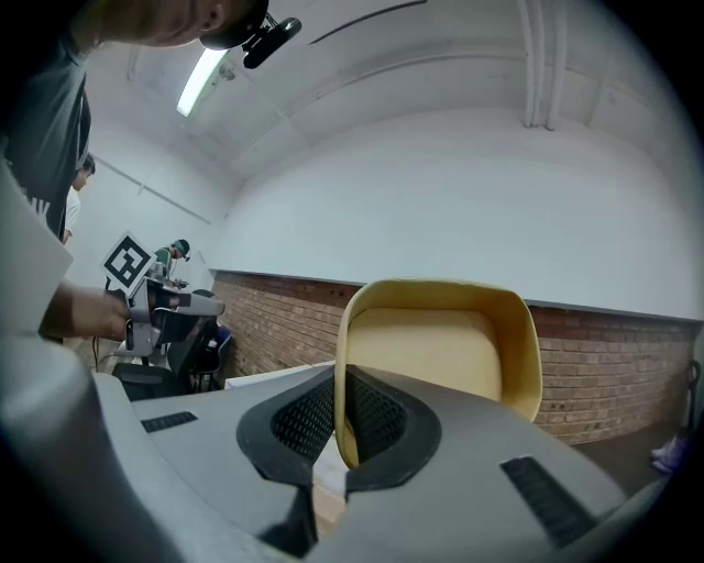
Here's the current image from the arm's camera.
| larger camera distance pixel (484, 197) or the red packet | Can't see any red packet |
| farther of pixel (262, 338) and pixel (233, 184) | pixel (233, 184) |
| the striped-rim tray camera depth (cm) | No striped-rim tray in view |
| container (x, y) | (440, 353) |
